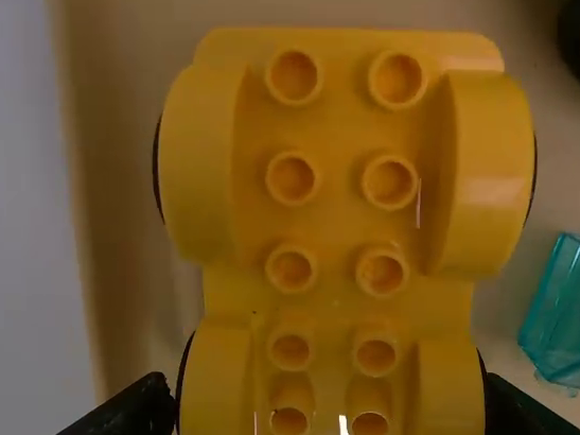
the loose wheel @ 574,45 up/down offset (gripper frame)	73 mm up
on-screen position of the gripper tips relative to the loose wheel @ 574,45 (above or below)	below
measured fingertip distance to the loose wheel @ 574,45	89 mm
